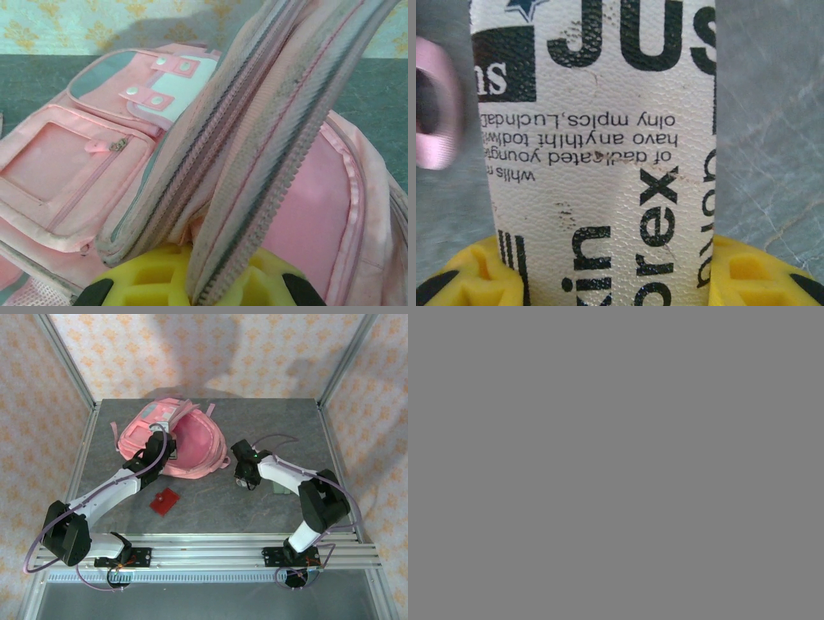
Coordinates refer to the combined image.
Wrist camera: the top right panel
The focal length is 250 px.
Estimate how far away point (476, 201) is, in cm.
14.0
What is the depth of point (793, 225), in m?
0.123
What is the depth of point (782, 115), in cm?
11.8
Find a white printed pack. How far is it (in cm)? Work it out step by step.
Pixel: (601, 127)
Edge pixels: (484, 153), (716, 153)
Apparent span = 716 − 484 = 232 px
Actual span ≈ 5.5 cm
Depth = focal length × actual span ÷ apparent span = 250 × 5.5 ÷ 232 = 5.9 cm
